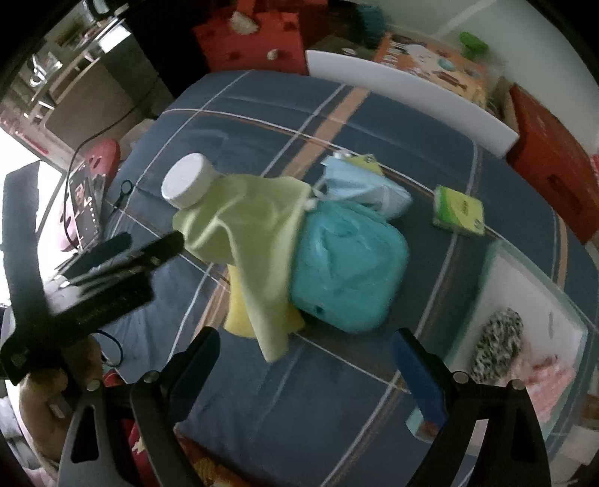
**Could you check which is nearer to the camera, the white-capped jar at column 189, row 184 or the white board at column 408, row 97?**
the white-capped jar

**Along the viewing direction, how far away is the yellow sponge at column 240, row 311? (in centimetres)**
20.7 cm

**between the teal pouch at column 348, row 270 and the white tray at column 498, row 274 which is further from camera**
the white tray

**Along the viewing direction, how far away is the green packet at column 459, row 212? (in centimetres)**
21.0 cm

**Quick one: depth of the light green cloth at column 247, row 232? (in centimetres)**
16.2 cm

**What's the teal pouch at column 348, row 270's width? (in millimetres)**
77 mm

